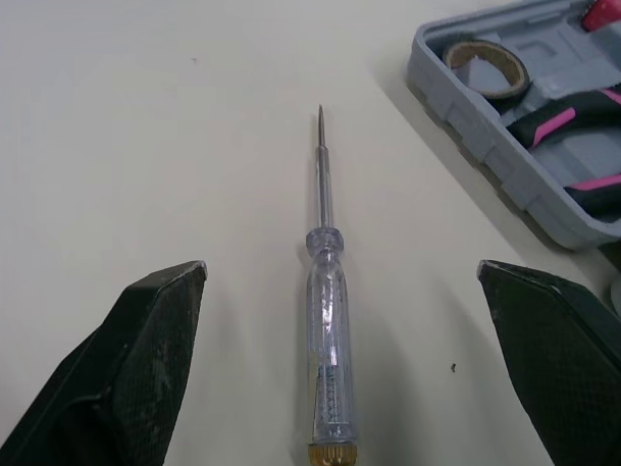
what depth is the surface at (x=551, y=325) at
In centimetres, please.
7.2 centimetres

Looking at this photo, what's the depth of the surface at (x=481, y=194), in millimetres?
156 millimetres

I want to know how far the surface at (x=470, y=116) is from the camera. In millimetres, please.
154 millimetres

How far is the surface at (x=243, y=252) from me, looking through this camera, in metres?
0.132 metres

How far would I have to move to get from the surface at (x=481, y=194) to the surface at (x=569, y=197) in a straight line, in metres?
0.030 metres

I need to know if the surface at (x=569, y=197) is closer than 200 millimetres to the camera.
Yes

